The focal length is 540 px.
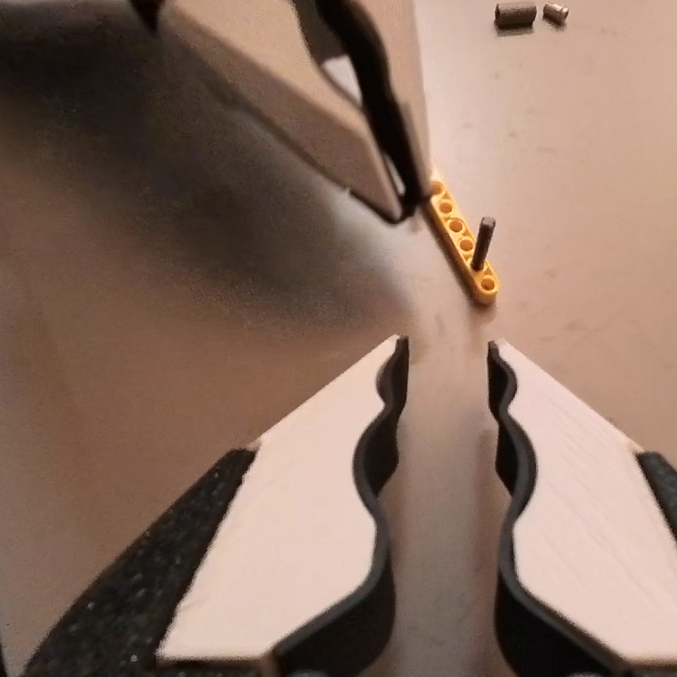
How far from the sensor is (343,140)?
13.7cm

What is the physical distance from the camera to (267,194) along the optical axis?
0.20m

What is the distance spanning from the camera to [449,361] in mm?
172

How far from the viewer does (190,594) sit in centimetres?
7.3

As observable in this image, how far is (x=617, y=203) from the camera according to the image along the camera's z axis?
0.622 ft

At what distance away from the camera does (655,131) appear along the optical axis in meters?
0.20

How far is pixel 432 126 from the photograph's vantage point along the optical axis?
0.694ft

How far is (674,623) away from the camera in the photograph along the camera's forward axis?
55mm

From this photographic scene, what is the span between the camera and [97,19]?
244 mm
